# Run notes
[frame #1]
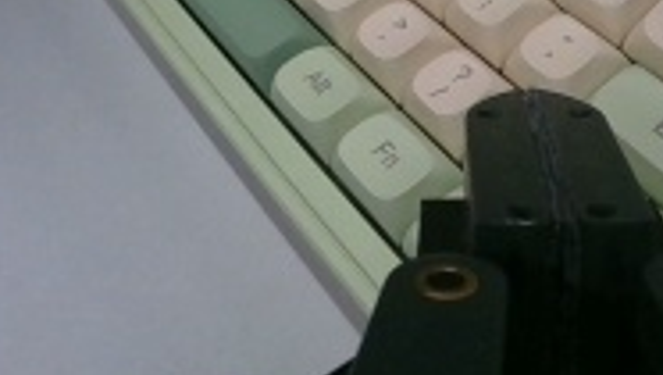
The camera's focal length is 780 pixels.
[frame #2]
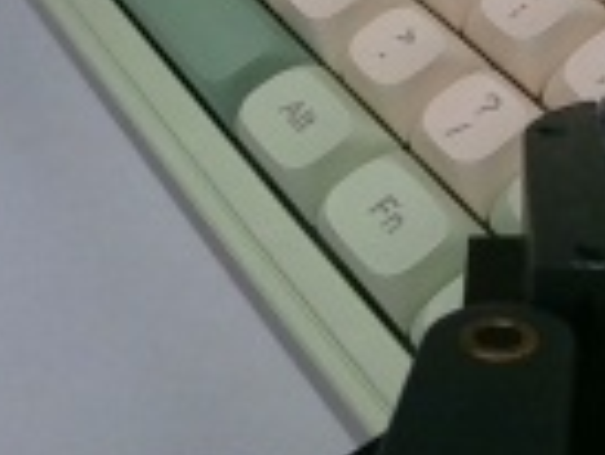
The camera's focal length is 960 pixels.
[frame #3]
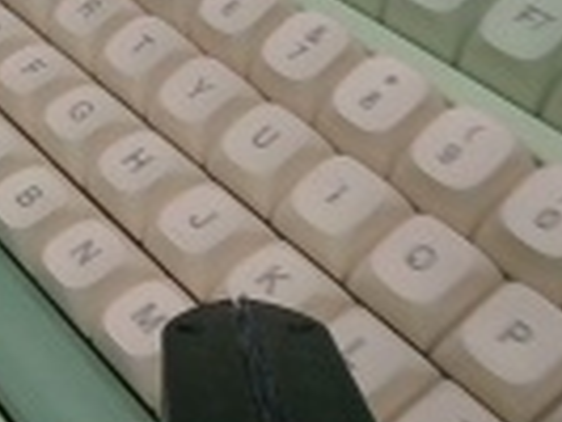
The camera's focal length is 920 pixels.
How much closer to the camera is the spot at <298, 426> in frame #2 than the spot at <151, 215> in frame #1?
1.4 inches

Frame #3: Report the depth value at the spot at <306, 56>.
6.9 inches

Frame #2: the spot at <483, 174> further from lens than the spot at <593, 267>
yes

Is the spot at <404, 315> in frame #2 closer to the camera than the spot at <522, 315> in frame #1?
no

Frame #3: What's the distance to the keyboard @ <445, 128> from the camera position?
6.3 inches

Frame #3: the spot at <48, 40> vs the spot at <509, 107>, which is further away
the spot at <48, 40>

